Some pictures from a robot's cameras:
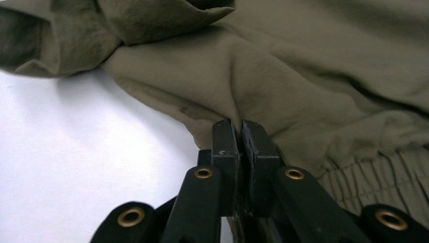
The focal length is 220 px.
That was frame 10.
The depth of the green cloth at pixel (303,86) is 12.6 centimetres.
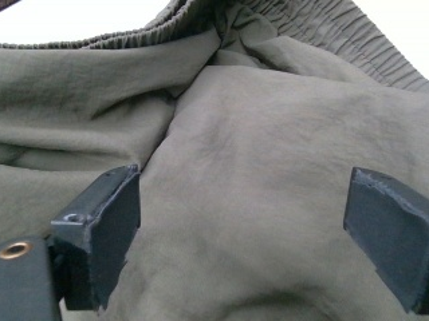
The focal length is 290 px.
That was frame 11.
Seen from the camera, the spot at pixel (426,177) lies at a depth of 14.5 centimetres.
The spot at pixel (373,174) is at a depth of 8.8 centimetres.
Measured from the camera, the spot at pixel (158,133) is 20.7 centimetres away.
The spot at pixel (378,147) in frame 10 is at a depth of 11.7 centimetres.
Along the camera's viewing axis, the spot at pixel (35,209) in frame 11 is 17.9 centimetres out.
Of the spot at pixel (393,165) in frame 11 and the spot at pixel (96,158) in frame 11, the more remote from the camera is the spot at pixel (96,158) in frame 11.
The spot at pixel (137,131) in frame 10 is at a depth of 12.4 centimetres.
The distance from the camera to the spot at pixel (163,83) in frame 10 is 10.8 centimetres.
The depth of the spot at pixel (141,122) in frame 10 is 12.7 centimetres.
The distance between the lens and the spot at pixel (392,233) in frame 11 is 7.4 centimetres.
